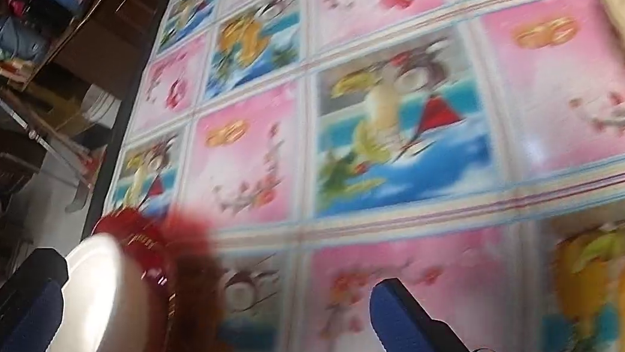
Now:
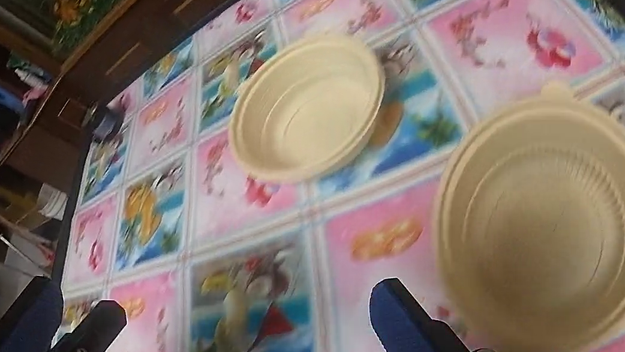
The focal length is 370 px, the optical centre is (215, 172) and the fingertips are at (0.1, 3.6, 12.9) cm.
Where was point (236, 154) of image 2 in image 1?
out of view
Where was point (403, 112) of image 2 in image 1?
out of view
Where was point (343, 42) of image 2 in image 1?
out of view
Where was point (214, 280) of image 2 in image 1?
[349, 81]
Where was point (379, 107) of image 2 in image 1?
out of view
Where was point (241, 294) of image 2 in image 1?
[388, 89]
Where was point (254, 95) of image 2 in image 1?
out of view
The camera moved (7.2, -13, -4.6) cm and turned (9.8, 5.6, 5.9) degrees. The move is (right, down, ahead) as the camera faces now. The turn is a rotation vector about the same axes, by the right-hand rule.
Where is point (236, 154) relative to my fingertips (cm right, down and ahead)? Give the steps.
In image 1: out of view, so can't triangulate
Depth ≈ 30.7 cm
Right of the camera = (x − centre x) × depth ÷ focal length = (236 − 215) × 30.7 ÷ 370 = 1.7 cm
Down from the camera = (y − centre y) × depth ÷ focal length = (154 − 172) × 30.7 ÷ 370 = -1.5 cm
From the fingertips = (right, down, depth) − fingertips = (1.7, -1.5, 30.7) − (0.1, 3.6, 12.9) = (1.6, -5.1, 17.8) cm
Between the fingers? no
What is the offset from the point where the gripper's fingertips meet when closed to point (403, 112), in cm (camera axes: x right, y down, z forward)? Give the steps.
In image 1: out of view, so can't triangulate
Depth ≈ 26.8 cm
Right of the camera ≈ 15.2 cm
Down from the camera ≈ -4.8 cm
From the fingertips = (right, down, depth) − fingertips = (15.2, -4.8, 26.8) − (0.1, 3.6, 12.9) = (15.1, -8.4, 13.9) cm
Between the fingers? no
